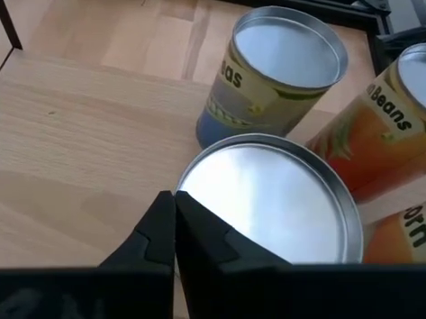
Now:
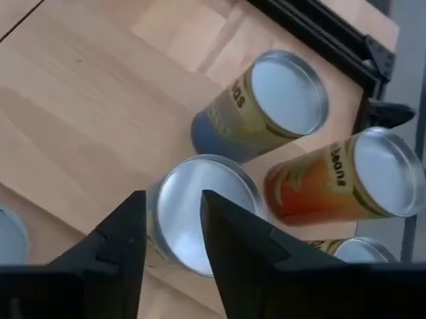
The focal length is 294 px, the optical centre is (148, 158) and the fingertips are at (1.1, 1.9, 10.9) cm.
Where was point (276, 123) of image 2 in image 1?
[291, 85]
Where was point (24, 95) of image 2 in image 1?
[3, 168]
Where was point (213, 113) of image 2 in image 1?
[214, 108]
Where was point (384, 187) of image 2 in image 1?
out of view
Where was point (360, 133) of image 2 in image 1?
[397, 61]
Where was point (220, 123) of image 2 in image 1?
[224, 114]
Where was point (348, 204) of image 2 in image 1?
[425, 147]
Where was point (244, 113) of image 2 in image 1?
[247, 91]
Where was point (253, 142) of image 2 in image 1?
[272, 122]
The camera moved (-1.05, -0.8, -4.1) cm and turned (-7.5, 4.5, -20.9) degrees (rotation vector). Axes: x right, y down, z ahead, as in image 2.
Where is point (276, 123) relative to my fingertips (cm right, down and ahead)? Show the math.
Match in image 1: (291, 85)
Lens distortion: small
Corrected for the turn = (291, 85) rotated by (7.5, -4.5, 20.9) degrees = (291, 99)
Disparity in y = 99 − 123 = -24 px
Pixels from centre = 99 − 158 = -59 px
Depth = (focal length × move down − pixels from centre × move ahead) ÷ disparity = (294 × (-0.8) − (-59) × (-4.1)) ÷ (-24) = (-235.2 − 241.9) ÷ (-24) = -477.1 ÷ (-24) = 19.9 cm
Right of the camera = (x − centre x) × depth ÷ focal length = (276 − 148) × 19.9 ÷ 294 = 8.7 cm
Down from the camera = (y − centre y) × depth ÷ focal length = (123 − 158) × 19.9 ÷ 294 = -2.4 cm
From the fingertips = (right, down, depth) − fingertips = (8.7, -2.4, 19.9) − (1.1, 1.9, 10.9) = (7.6, -4.3, 9.0) cm
Between the fingers? no
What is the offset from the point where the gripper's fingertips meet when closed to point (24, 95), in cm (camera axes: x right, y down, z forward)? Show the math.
Match in image 1: (3, 168)
Lens distortion: small
Corrected for the turn = (3, 168) rotated by (7.5, -4.5, 20.9) degrees = (-16, 70)
Disparity in x = -16 − 24 = -40 px
Pixels from centre = -16 − 148 = -164 px
Depth = (focal length × move right − pixels from centre × move ahead) ÷ disparity = (294 × (-1.05) − (-164) × (-4.1)) ÷ (-40) = (-308.7 − 672.4) ÷ (-40) = -981.1 ÷ (-40) = 24.5 cm
Right of the camera = (x − centre x) × depth ÷ focal length = (24 − 148) × 24.5 ÷ 294 = -10.3 cm
Down from the camera = (y − centre y) × depth ÷ focal length = (95 − 158) × 24.5 ÷ 294 = -5.2 cm
From the fingertips = (right, down, depth) − fingertips = (-10.3, -5.2, 24.5) − (1.1, 1.9, 10.9) = (-11.4, -7.1, 13.6) cm
Between the fingers? no
